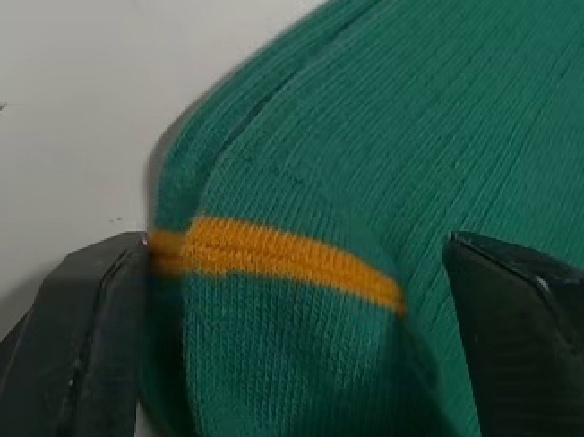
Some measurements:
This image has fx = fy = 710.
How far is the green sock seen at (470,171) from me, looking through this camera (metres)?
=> 0.120m
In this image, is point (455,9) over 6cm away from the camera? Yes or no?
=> yes
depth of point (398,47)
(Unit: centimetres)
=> 12.6cm
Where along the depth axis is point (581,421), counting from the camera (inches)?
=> 2.7in
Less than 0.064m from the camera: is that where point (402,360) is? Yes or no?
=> no
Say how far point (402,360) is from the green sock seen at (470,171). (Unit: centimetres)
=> 3.9cm
